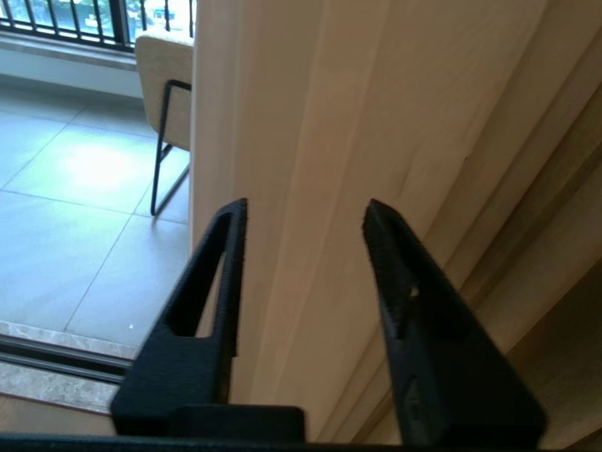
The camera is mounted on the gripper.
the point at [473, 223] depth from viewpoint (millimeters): 362
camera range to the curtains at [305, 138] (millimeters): 304
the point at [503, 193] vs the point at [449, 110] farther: point at [503, 193]
